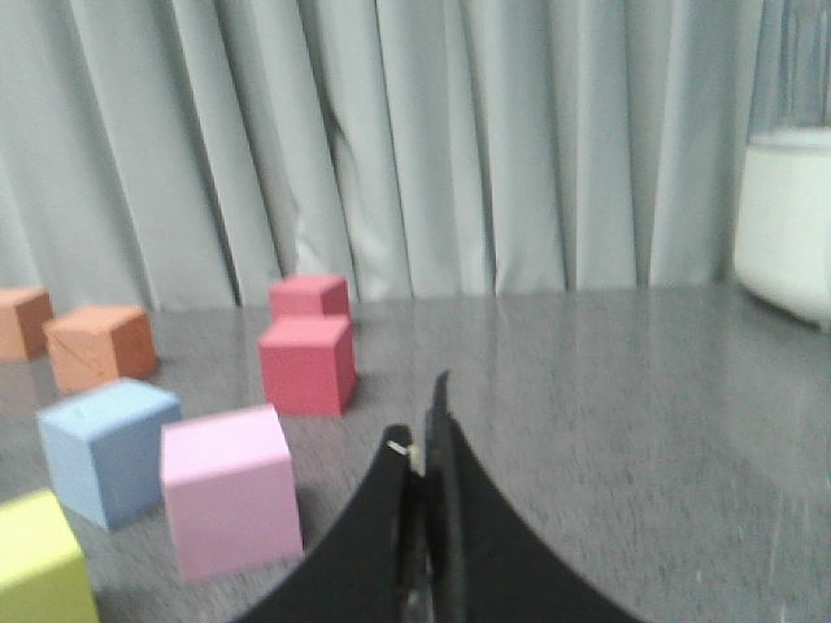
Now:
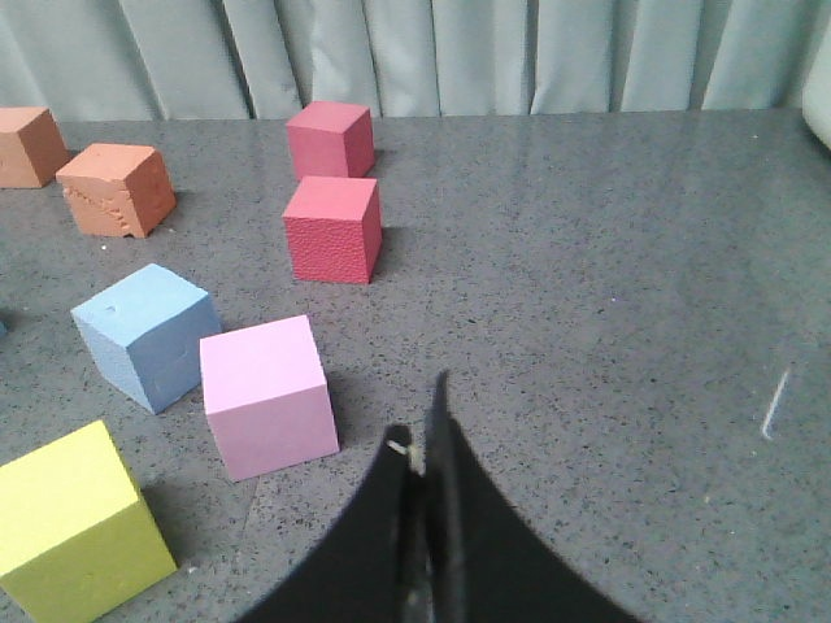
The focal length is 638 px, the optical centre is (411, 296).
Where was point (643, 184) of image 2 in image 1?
[602, 336]
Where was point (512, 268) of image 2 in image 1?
[483, 398]
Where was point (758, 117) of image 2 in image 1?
[702, 291]
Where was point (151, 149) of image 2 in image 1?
[140, 310]
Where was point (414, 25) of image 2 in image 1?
[387, 219]
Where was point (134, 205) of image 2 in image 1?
[116, 359]
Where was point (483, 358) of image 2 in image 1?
hidden
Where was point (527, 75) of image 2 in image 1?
[489, 261]
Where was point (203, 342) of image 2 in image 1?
[168, 432]
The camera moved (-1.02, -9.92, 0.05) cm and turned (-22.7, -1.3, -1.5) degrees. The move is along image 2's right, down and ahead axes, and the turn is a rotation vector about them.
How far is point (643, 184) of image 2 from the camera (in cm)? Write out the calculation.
In image 1: (602, 336)
Lens distortion: small
Corrected for the turn = (602, 336) rotated by (22.7, 1.3, 1.5) degrees = (631, 80)
Disparity in y = 80 − 184 = -104 px
Pixels from centre = 80 − 296 = -216 px
Depth = (focal length × move down − pixels from centre × move ahead) / disparity = (638 × (-9.92) − (-216) × 0.05) / (-104) = (-6328.96 − (-10.8)) / (-104) = -6318.16 / (-104) = 60.8 cm
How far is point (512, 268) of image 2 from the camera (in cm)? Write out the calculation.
In image 1: (483, 398)
Lens distortion: small
Corrected for the turn = (483, 398) rotated by (22.7, 1.3, 1.5) degrees = (500, 144)
Disparity in y = 144 − 268 = -124 px
Pixels from centre = 144 − 296 = -152 px
Depth = (focal length × move down − pixels from centre × move ahead) / disparity = (638 × (-9.92) − (-152) × 0.05) / (-124) = (-6328.96 − (-7.6)) / (-124) = -6321.36 / (-124) = 51.0 cm
